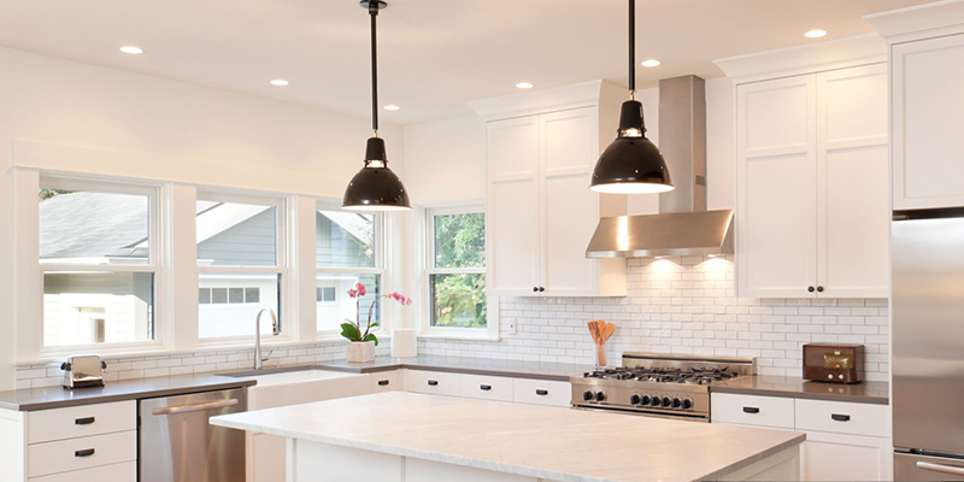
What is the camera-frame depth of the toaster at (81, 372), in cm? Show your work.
Edge pixels: (60, 367), (107, 367)
Physical size parallel to the image plane ≈ 25.3 cm
Size in pixels = 107 - 60 = 47 px
Focal length ≈ 830 px
Depth = focal length · physical size / size in pixels = 830 · 25.3 / 47 = 446.8 cm
